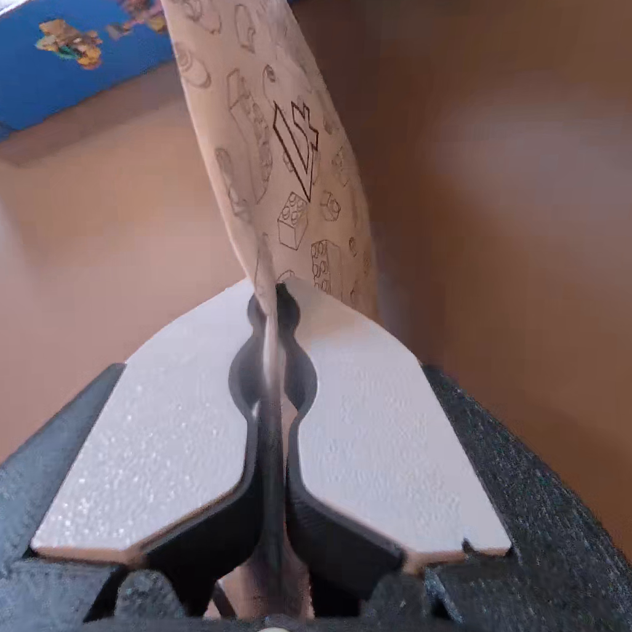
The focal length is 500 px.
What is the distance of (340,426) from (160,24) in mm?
255

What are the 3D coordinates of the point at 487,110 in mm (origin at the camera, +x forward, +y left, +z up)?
(257, -83, 102)

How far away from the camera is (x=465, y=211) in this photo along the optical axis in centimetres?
25.6

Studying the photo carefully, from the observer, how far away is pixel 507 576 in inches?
2.49

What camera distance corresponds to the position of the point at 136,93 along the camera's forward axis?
29.0cm

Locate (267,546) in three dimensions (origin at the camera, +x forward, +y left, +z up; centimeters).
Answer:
(10.7, 1.1, -5.1)

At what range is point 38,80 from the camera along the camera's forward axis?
262mm

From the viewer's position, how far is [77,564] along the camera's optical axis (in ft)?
0.20

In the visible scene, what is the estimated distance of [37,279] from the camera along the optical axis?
0.30 meters

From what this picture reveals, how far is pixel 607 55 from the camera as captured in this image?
24.9 cm

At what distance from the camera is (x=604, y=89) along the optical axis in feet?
0.81

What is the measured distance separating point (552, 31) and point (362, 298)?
0.557ft

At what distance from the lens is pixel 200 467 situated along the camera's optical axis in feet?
0.24

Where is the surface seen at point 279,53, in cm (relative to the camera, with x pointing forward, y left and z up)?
(14.1, 1.1, 7.4)
